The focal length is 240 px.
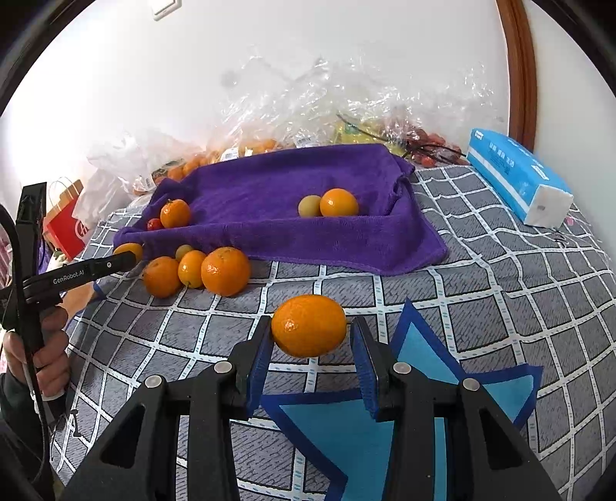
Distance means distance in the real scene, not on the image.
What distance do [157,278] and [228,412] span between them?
0.549 ft

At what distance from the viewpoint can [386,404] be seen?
64 millimetres

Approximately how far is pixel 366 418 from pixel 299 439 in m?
0.035

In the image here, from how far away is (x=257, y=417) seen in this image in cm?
10.5

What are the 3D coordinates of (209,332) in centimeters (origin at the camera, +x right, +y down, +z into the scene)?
(-7.6, 5.1, 15.8)

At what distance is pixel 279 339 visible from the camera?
0.105 metres

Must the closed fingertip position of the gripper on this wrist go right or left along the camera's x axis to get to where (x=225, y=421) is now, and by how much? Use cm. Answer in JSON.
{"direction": "left", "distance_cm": 2.7}

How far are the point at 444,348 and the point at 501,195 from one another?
220 millimetres

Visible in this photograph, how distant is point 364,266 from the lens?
0.176 m

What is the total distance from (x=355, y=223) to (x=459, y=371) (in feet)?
0.406

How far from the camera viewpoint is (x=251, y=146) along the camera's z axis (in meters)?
0.404

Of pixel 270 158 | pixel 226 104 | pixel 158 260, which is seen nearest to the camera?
pixel 158 260

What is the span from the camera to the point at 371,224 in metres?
0.169

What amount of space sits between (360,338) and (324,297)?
1.14 inches

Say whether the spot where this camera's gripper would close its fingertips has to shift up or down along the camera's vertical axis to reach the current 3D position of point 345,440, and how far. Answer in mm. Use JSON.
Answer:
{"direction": "down", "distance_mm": 50}

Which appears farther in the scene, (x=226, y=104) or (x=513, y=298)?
(x=226, y=104)

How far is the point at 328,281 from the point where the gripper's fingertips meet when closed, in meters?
0.051

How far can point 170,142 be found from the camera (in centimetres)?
38.4

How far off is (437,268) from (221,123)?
48.0 centimetres

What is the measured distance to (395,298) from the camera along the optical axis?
15.1 centimetres

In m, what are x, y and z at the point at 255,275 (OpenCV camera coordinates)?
(-0.049, 0.011, 0.200)

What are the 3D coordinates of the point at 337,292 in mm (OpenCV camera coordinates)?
(18, 21, 165)

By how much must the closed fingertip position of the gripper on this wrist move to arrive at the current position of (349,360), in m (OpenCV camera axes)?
(0.020, 0.021, 0.001)

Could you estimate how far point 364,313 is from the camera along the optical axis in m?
0.150

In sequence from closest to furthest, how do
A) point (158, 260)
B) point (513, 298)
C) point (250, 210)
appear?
point (513, 298)
point (158, 260)
point (250, 210)

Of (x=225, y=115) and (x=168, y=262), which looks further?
(x=225, y=115)
